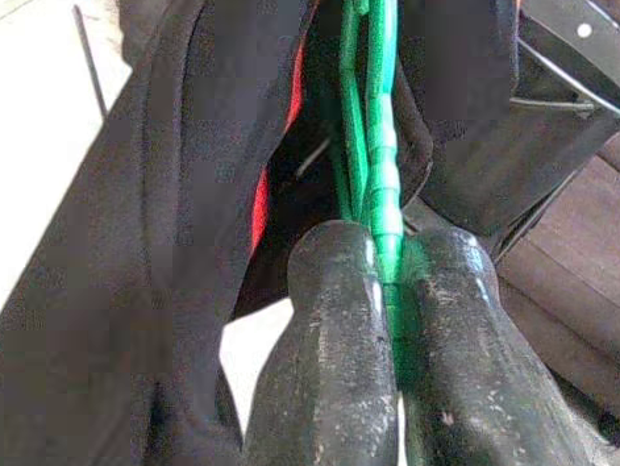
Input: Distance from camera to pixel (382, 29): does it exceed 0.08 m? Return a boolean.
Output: true
